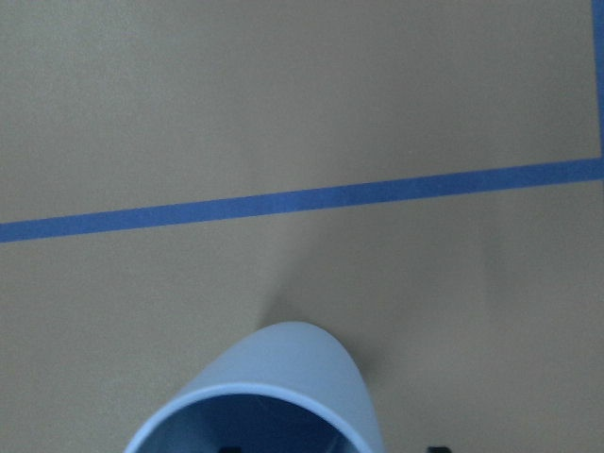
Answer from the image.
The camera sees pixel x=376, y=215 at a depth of 22 cm.
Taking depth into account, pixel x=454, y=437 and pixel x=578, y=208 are 13 cm apart.
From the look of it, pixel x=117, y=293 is 23 cm from the camera.
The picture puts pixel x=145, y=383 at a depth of 24 cm.
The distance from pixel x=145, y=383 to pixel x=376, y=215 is 15 cm.
